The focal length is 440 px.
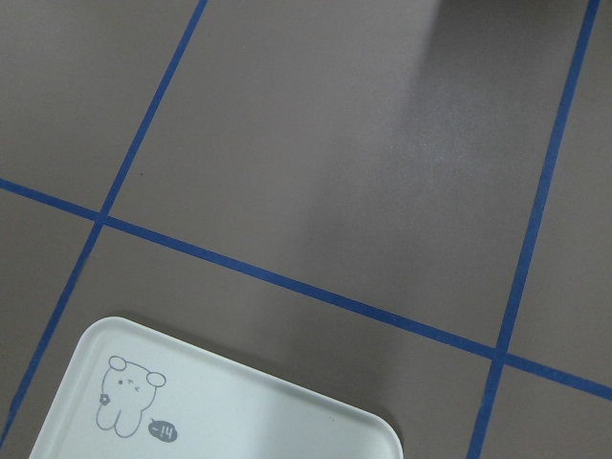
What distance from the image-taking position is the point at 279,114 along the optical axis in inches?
17.95

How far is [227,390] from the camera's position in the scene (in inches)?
15.60

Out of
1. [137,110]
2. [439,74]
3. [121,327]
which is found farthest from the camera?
[137,110]

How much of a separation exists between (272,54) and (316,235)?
205 millimetres

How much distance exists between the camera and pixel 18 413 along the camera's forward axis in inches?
16.34

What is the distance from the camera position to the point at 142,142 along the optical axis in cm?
46.7

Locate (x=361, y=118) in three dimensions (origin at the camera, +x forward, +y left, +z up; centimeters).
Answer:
(44.5, -5.6, 11.1)

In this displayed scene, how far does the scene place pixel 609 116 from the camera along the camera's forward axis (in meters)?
0.415

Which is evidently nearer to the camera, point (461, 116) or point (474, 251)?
point (474, 251)

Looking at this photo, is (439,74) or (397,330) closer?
(397,330)

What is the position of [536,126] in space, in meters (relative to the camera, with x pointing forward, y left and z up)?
(0.421, -0.220, 0.097)

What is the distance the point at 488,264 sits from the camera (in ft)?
1.304

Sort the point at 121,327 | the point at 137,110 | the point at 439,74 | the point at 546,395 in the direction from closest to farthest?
the point at 546,395 < the point at 121,327 < the point at 439,74 < the point at 137,110

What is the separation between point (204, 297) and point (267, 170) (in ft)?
0.456

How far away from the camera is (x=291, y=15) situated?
1.580 feet

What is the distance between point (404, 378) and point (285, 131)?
0.262m

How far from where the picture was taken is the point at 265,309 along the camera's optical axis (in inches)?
16.20

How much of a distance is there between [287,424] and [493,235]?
25.0 centimetres

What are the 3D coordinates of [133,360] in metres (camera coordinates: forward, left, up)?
(0.412, 0.161, -0.124)

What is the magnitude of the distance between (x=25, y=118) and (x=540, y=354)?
57.5 centimetres

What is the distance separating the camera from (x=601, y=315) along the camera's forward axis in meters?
0.377

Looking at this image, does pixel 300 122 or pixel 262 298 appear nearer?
pixel 262 298

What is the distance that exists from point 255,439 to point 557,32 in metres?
0.485
